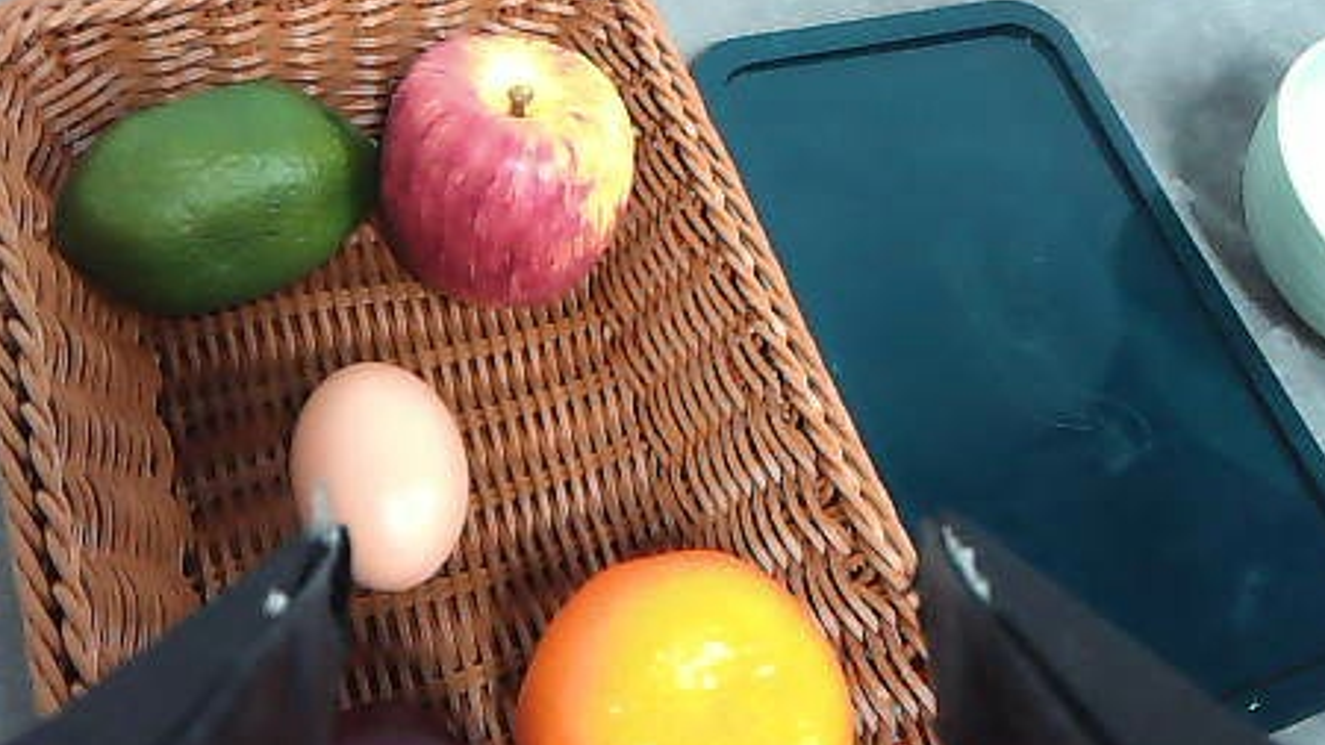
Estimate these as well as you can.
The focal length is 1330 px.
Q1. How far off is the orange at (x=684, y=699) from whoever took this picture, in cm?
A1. I'd estimate 30 centimetres.

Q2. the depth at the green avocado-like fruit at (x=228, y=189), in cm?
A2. I'd say 34 centimetres.

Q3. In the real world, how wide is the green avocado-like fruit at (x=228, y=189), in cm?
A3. I'd estimate 6 centimetres.

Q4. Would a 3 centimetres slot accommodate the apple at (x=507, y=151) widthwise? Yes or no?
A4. no

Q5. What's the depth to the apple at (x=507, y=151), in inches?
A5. About 14 inches.

